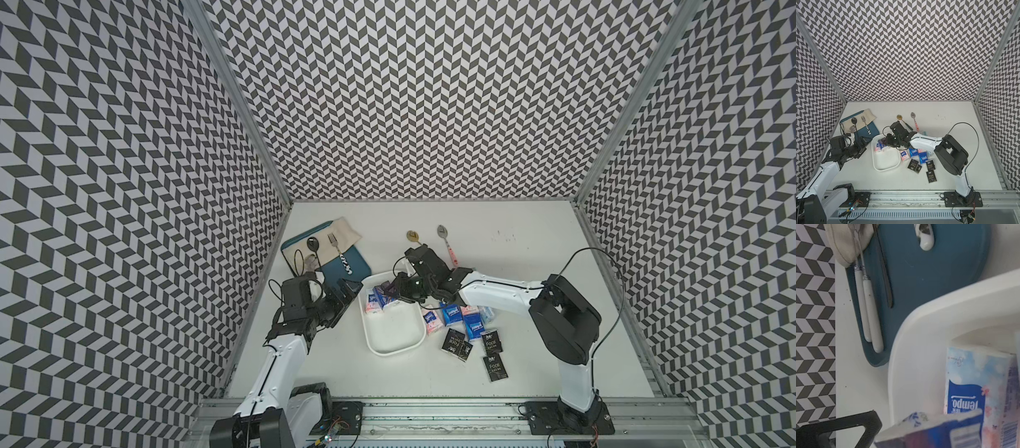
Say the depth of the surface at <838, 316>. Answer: 44.6cm.
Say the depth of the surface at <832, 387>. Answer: 55.2cm.
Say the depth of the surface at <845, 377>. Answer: 43.4cm.
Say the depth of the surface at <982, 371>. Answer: 13.5cm.
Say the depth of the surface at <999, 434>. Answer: 13.2cm.
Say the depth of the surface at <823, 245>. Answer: 49.2cm.
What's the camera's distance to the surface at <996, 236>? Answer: 16.5cm.
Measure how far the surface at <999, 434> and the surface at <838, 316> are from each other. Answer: 36.8cm.
